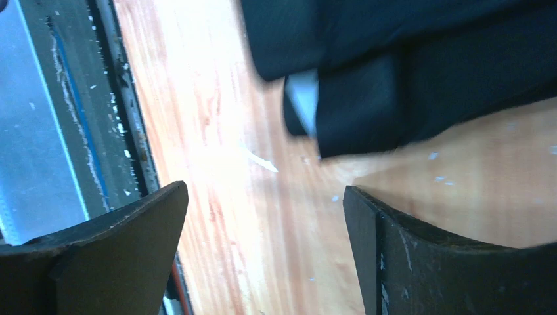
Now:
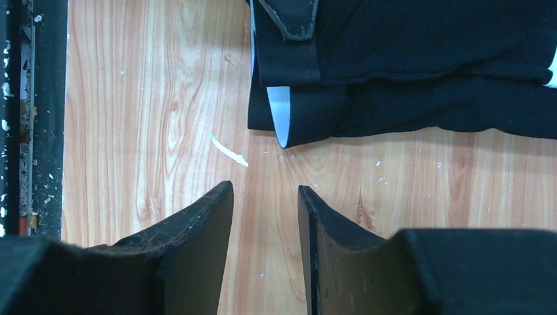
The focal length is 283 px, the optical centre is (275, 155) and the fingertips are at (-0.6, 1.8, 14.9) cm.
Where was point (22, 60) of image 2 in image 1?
[126, 101]
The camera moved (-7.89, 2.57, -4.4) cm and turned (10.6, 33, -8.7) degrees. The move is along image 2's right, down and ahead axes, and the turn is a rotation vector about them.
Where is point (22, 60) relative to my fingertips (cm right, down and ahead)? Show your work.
In image 1: (126, 101)
Lens distortion: small
Without the rotation = (126, 101) rotated by (-10.6, -33, 8.7) degrees = (-193, 80)
Parallax in x = -193 - 22 = -215 px
Pixels from centre = -193 - 275 = -468 px
Depth = (focal length · move right - pixels from centre · move ahead) / parallax = (283 · (-7.89) - (-468) · (-4.4)) / (-215) = (-2232.87 - 2059.2) / (-215) = -4292.07 / (-215) = 20.0 cm
Right of the camera ≈ -18.1 cm
Down from the camera ≈ -6.9 cm
Offset = (right, down, depth) - fingertips = (-18.1, -6.9, 20.0) - (-0.6, 1.8, 14.9) = (-17.5, -8.7, 5.1) cm
Between the fingers? no
